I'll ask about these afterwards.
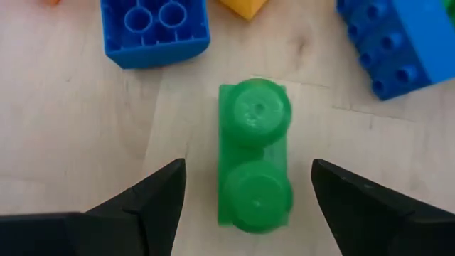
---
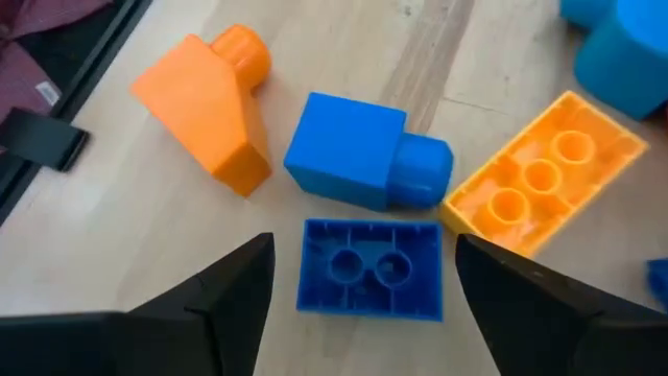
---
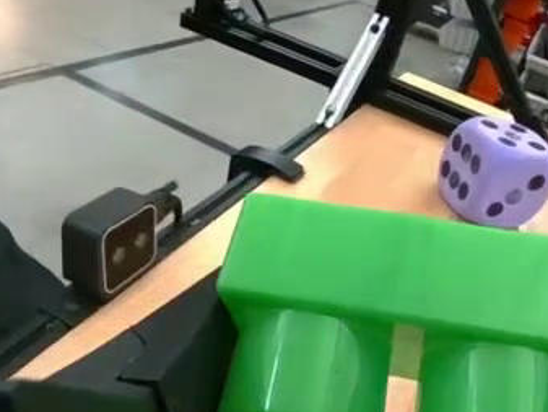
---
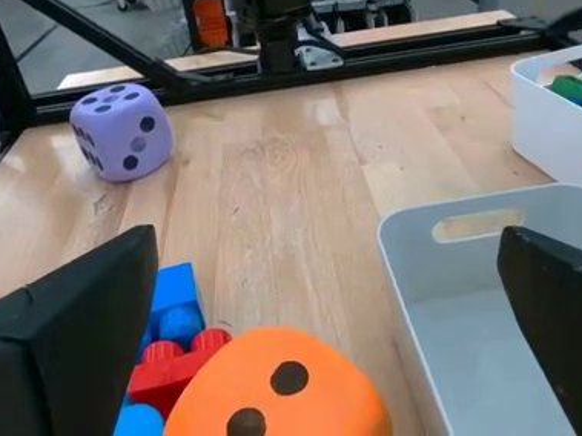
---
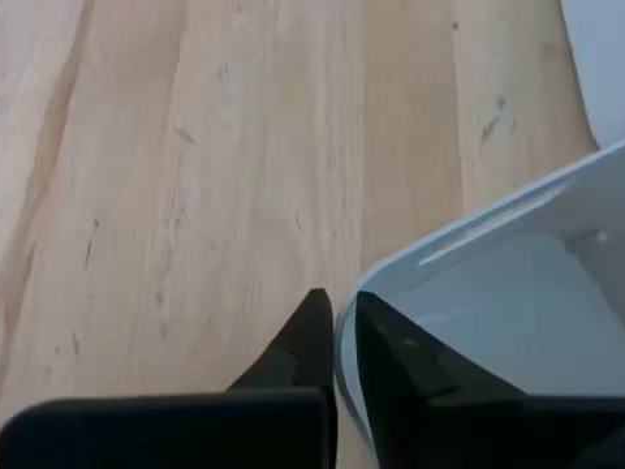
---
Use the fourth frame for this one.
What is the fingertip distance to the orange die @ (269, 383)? 135 millimetres
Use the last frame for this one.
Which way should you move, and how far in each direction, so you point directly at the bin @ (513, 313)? 75 millimetres to the right, then 35 millimetres down
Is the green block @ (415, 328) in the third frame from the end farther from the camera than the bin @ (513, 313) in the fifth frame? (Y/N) N
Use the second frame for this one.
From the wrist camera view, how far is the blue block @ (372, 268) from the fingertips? 10 millimetres
